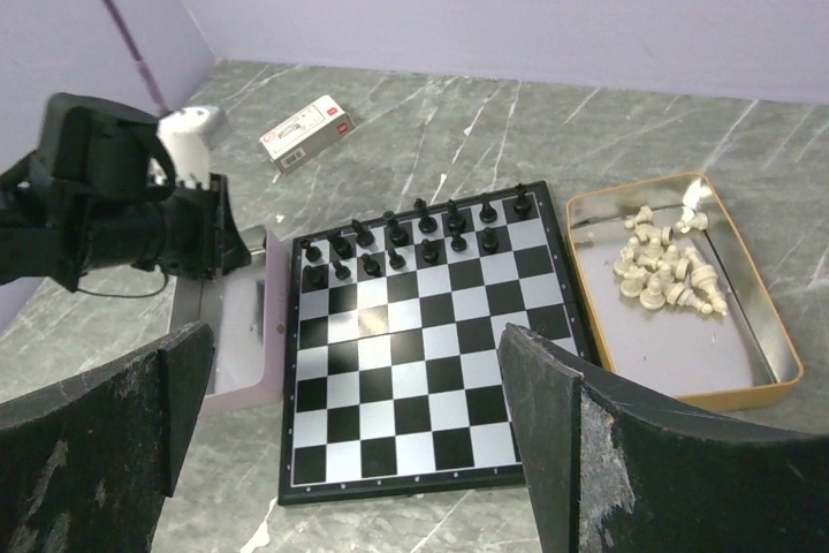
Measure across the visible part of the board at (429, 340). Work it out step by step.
True size ≈ 27.6 cm
Edges: (287, 353), (583, 328)
Size in pixels = √((583 - 287)² + (353 - 328)²) = 297 px
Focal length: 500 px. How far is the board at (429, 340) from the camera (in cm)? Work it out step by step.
Depth = focal length · true size / size in pixels = 500 · 27.6 / 297 = 46.5 cm
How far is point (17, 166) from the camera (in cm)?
34.7
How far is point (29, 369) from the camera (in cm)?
63.2
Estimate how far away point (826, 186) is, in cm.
43.1
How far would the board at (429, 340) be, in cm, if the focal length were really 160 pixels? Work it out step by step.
Depth = focal length · true size / size in pixels = 160 · 27.6 / 297 = 14.9 cm
